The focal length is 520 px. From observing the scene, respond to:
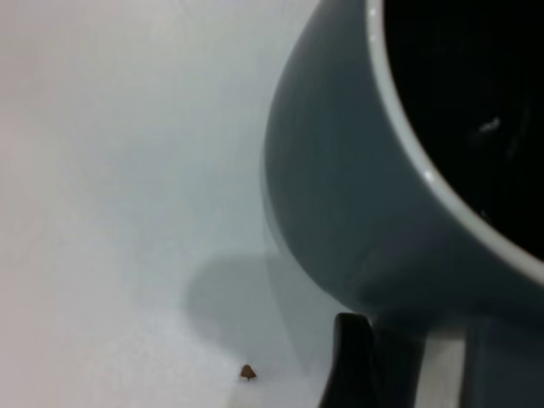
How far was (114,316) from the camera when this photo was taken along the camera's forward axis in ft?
0.551

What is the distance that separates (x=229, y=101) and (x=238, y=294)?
0.226 ft

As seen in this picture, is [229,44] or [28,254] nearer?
[28,254]

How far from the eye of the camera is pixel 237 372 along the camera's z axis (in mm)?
174

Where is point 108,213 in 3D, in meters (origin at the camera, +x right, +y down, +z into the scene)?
(-0.052, 0.002, 0.171)

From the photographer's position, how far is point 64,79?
176 millimetres

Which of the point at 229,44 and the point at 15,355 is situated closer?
the point at 15,355

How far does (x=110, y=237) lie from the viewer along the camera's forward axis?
0.171 metres

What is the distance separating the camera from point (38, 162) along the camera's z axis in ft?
0.558

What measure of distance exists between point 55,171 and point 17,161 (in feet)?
0.040

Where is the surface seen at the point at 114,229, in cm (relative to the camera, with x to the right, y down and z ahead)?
(-5.1, 0.7, 17.1)

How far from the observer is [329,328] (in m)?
0.181

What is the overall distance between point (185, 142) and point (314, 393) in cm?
9.7

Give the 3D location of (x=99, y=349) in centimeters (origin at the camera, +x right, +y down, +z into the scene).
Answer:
(-5.3, 4.5, 16.5)

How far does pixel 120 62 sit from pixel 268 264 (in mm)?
87

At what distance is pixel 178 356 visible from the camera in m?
0.171

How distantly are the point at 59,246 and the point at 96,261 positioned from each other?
12mm

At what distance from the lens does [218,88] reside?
0.606 ft

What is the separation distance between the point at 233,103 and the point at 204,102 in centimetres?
1.1

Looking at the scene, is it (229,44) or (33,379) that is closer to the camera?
(33,379)

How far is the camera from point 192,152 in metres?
0.181
